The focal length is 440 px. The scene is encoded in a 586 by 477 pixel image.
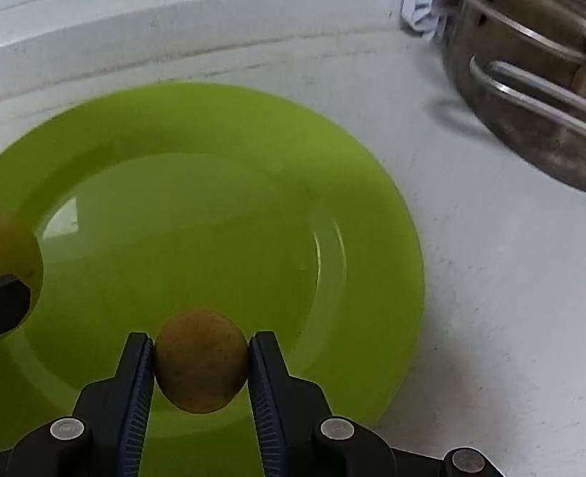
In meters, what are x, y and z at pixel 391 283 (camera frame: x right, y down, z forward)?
(0.041, 0.018, 0.178)

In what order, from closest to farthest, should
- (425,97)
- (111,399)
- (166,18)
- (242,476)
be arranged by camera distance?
1. (111,399)
2. (242,476)
3. (166,18)
4. (425,97)

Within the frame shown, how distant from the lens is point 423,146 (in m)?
0.260

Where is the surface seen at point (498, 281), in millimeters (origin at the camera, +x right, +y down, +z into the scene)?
(105, 22, 207)

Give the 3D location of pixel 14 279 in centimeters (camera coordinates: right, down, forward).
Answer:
(-8.0, 1.3, 11.1)

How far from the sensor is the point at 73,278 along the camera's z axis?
0.179 meters

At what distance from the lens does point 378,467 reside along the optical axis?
0.070 meters

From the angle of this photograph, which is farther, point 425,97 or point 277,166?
point 425,97

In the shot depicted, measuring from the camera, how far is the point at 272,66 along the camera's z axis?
0.296m

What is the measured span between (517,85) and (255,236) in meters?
0.149

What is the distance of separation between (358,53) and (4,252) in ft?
0.931

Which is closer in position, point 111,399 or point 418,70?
point 111,399

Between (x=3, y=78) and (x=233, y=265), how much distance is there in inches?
8.64

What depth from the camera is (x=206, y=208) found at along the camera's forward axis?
0.209 meters

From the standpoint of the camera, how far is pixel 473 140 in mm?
269

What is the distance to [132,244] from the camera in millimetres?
193

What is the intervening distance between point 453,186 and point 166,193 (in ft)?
0.519

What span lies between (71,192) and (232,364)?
0.147 m

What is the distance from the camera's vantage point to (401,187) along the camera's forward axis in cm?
23.7

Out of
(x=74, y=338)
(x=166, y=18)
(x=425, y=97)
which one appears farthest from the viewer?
(x=425, y=97)

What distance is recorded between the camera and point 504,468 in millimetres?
153

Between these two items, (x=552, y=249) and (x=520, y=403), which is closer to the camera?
(x=520, y=403)

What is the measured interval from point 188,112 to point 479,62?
0.157 meters
